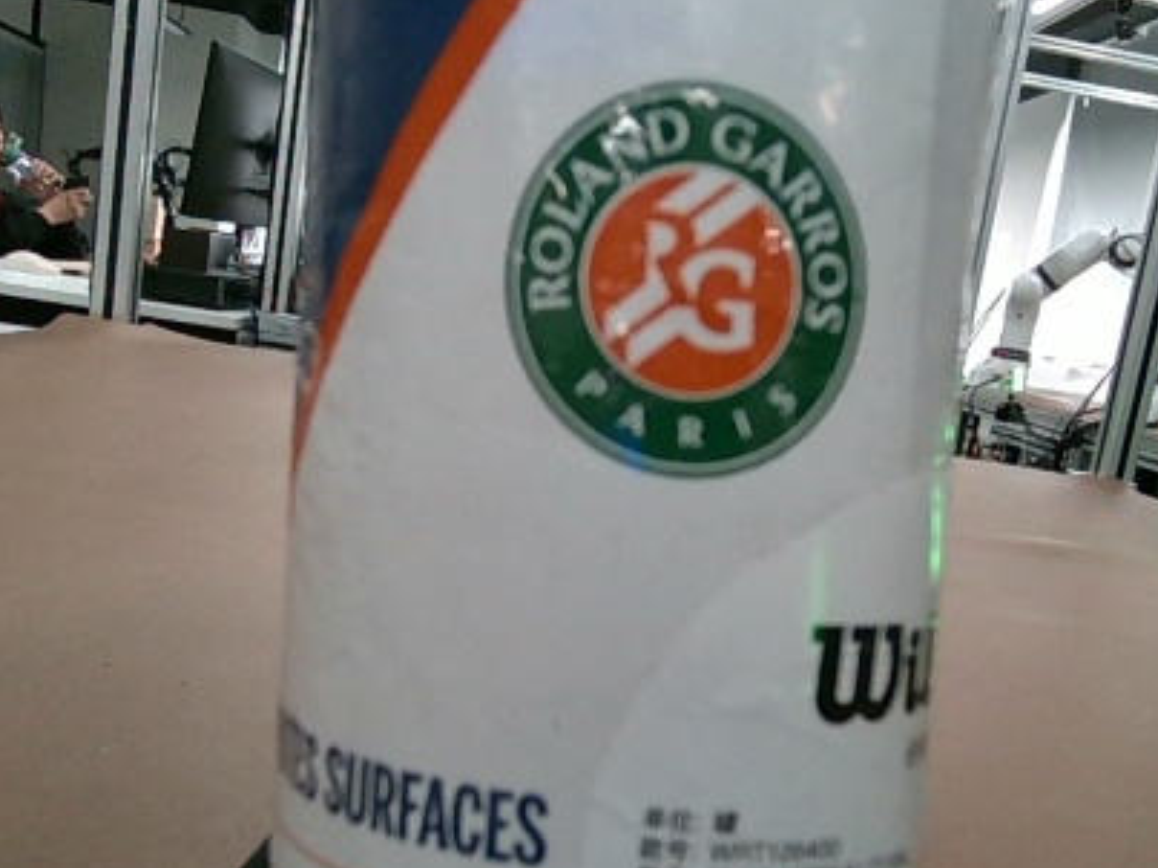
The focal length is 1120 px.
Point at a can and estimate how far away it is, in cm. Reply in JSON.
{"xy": [656, 38], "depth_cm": 8.9}
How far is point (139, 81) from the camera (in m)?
1.20
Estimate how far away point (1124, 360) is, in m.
1.32
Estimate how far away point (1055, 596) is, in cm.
63.6
